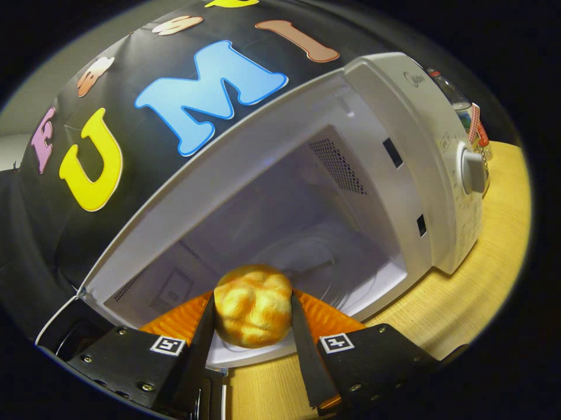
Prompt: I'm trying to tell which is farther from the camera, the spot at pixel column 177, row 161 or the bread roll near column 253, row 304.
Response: Probably the spot at pixel column 177, row 161.

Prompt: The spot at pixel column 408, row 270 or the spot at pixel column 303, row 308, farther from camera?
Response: The spot at pixel column 408, row 270 is farther.

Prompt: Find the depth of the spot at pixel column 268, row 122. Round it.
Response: Close to 4 in.

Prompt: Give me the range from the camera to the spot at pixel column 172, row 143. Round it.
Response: Around 16 in.

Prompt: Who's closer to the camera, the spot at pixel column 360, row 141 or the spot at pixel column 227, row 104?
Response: The spot at pixel column 360, row 141, by the look of it.

